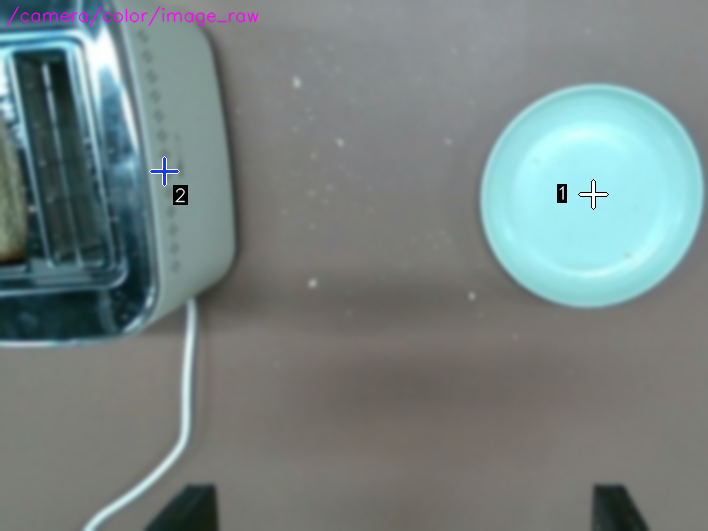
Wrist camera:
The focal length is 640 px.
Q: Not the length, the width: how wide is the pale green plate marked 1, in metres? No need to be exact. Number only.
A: 0.20
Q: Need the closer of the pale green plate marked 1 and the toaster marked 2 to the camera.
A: toaster
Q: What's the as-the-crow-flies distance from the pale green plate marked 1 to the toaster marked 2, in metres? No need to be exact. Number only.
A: 0.36
